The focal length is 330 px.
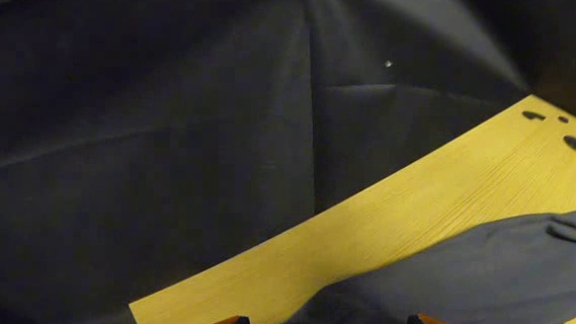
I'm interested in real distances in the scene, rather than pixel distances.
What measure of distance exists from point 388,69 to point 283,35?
229mm

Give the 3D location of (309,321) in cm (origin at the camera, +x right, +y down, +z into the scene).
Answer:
(1.1, 12.0, 19.2)

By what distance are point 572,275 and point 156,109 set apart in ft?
2.044

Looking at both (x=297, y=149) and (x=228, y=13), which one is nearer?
(x=228, y=13)

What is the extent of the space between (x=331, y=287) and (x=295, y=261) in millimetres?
40

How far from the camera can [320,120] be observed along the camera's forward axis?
26.47 inches

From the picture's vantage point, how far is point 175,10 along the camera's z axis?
1.505 feet

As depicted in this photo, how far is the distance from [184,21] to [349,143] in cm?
43.9

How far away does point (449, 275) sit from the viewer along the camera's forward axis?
0.682 ft

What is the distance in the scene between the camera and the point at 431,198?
0.978 feet

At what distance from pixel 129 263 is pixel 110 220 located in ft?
0.455

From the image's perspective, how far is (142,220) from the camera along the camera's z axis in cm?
61.0

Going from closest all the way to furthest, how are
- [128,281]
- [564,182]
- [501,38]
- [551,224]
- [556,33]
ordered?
[551,224], [564,182], [556,33], [501,38], [128,281]

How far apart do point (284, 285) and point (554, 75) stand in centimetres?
62.7

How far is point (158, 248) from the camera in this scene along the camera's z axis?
65.7 centimetres

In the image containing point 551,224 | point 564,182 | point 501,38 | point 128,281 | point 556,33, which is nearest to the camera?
point 551,224

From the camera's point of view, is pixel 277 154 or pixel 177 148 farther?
pixel 277 154

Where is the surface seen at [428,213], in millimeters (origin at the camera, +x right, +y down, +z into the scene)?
(132, 54, 281)

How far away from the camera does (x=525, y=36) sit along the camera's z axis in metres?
0.447

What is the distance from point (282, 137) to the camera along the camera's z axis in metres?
0.673

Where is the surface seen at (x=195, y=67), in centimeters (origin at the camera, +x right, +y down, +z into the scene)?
(-16.3, -18.6, 52.7)

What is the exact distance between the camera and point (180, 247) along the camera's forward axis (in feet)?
2.243

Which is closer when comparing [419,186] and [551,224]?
[551,224]
